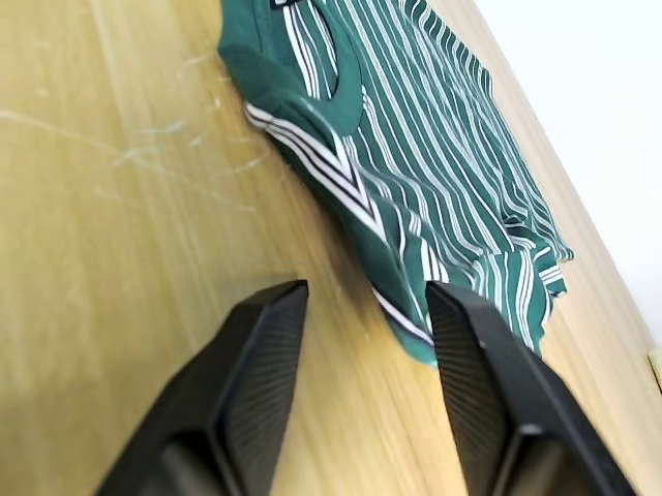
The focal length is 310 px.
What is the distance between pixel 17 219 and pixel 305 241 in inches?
3.20

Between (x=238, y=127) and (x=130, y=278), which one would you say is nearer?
(x=130, y=278)

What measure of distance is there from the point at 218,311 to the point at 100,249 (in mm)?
35

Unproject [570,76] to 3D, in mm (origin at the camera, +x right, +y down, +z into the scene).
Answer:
(412, -334, 552)

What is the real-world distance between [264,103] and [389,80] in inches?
4.87

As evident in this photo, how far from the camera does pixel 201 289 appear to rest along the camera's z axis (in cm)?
9.4

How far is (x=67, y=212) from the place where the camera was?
8.3 cm

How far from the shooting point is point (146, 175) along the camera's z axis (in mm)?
96

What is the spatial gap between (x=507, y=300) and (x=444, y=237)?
6.3cm

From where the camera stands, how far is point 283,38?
0.143 m

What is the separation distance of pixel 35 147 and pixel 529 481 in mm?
137

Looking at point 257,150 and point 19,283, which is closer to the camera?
point 19,283

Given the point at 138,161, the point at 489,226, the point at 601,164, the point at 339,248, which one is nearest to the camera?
the point at 138,161

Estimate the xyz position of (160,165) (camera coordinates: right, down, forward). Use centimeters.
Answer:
(-5.6, -3.1, 9.9)

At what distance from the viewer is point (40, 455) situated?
66 millimetres

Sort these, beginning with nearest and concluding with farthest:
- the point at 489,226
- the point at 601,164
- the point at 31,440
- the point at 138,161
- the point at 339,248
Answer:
the point at 31,440, the point at 138,161, the point at 339,248, the point at 489,226, the point at 601,164

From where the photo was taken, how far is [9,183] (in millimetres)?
77

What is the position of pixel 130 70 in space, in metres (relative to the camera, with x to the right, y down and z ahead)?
(-0.069, -0.065, 0.104)

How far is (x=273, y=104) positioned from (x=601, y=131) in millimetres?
692

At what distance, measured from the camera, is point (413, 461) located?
0.122 metres

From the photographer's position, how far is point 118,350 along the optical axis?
0.262 ft

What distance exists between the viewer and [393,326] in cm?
12.5

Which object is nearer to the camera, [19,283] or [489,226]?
[19,283]
